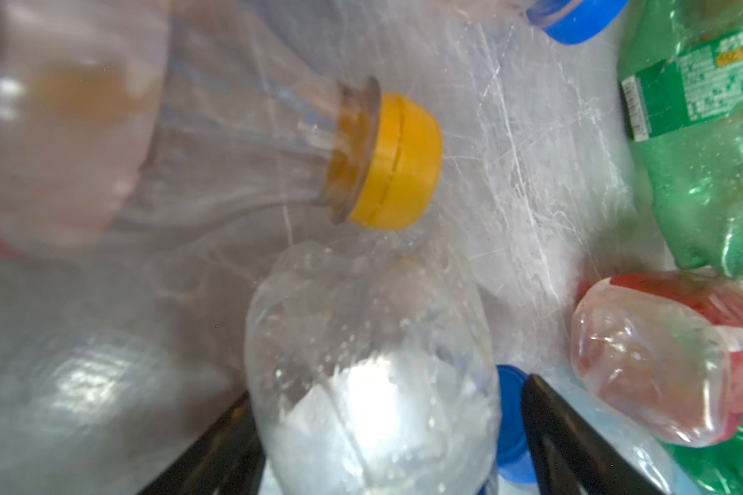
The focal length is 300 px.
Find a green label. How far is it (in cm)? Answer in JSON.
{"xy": [698, 86], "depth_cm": 12.9}
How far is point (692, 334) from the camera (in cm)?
11.1
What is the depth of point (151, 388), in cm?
8.4
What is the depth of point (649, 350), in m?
0.12
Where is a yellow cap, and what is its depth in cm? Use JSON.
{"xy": [398, 190], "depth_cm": 6.4}
